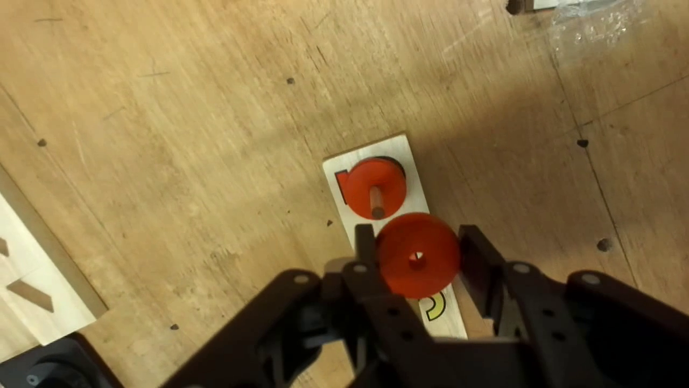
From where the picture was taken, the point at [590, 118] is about 23 centimetres away.
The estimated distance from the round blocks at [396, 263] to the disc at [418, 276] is 1 centimetre.
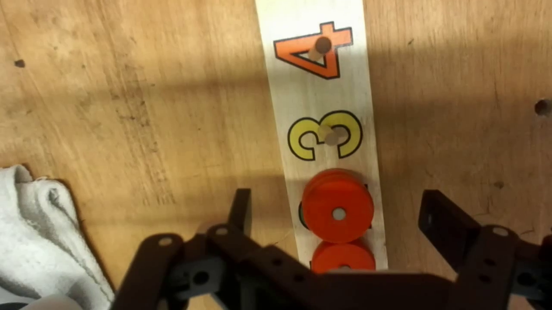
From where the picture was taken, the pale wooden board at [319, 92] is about 18 centimetres away.
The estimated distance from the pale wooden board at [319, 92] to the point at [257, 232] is 10 centimetres.
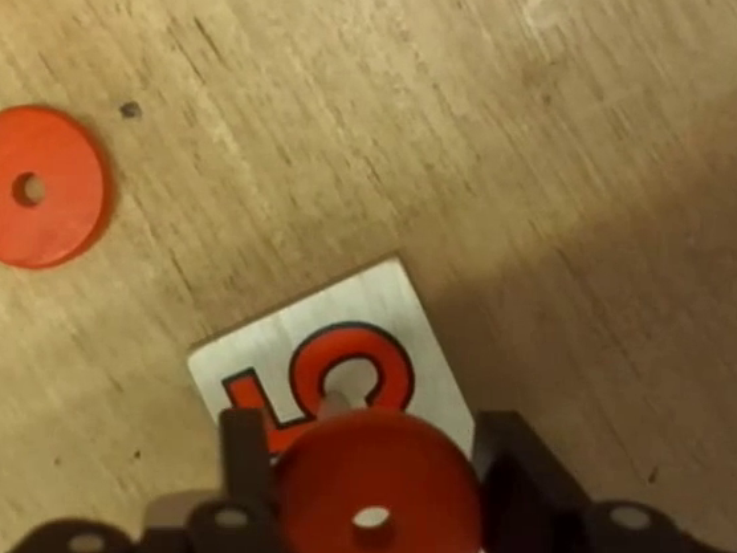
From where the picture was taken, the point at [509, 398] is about 24 centimetres away.
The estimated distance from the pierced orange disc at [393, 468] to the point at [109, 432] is 10 centimetres.
